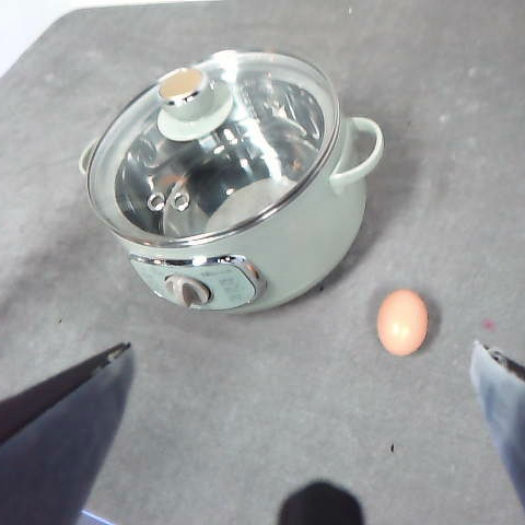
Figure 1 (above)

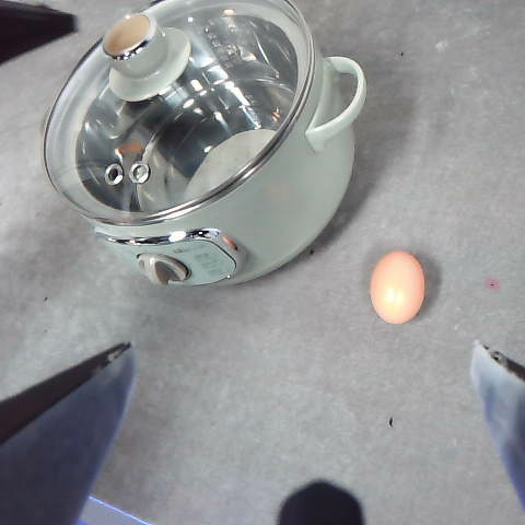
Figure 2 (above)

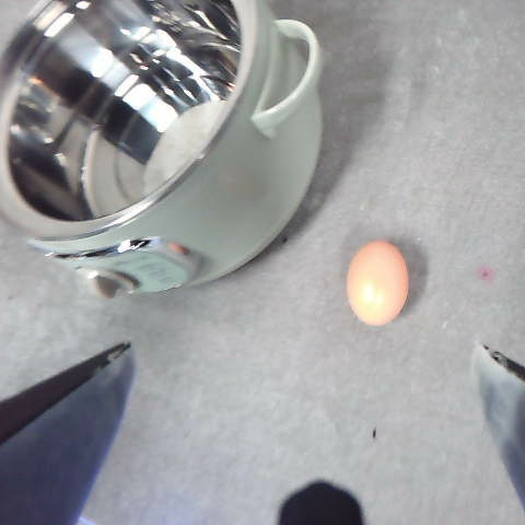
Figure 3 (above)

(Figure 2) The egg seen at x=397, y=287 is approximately 1.7 inches in width.
